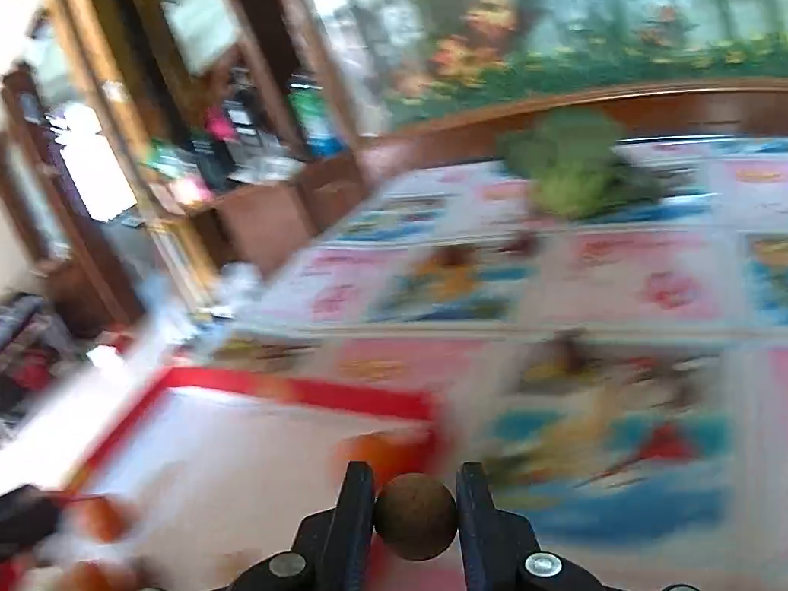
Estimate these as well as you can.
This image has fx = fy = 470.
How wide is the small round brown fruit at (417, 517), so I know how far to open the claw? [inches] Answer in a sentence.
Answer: The estimated width of the small round brown fruit at (417, 517) is 0.8 inches.
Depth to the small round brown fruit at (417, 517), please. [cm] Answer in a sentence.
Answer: The estimated depth of the small round brown fruit at (417, 517) from the camera is 11.0 centimetres.
